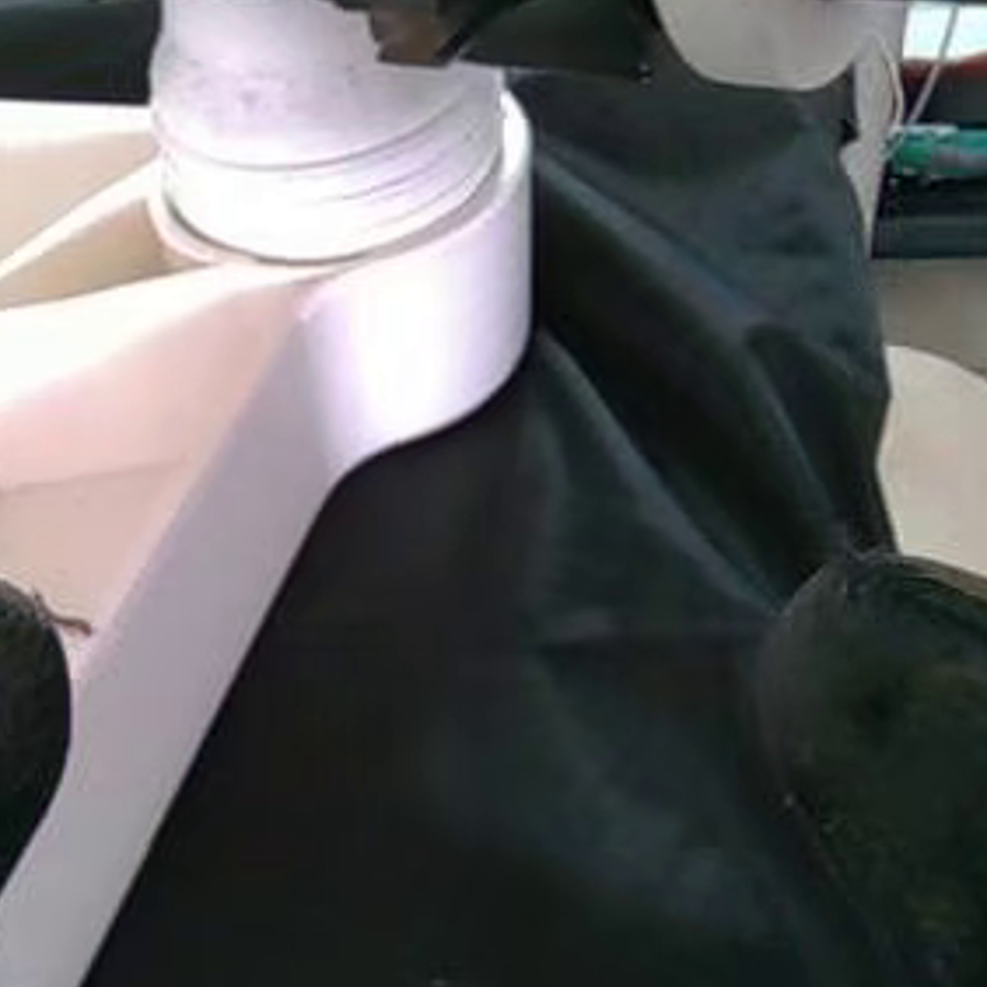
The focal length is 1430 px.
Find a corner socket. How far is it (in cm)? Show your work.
Pixel: (344, 250)
Opposite edges: (152, 127), (502, 127)
Size in pixels = 502 - 152 = 350 px
Real size ≈ 4.9 cm
Depth = focal length * real size / size in pixels = 1430 * 4.9 / 350 = 20.0 cm
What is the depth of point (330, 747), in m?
0.188
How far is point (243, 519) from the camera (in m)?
0.192
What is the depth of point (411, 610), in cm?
20.1
